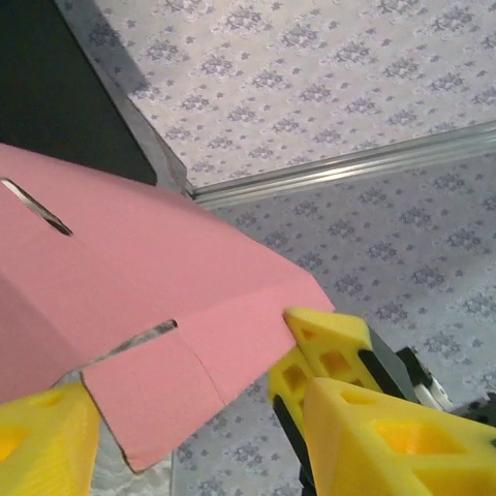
1. From the viewpoint of someone looking back toward the camera, is the black case near (3, 72) on their right or left?
Right
2. To shove the black case near (3, 72) toward the middle of the image, which side of it do you press on, left or right?
Left
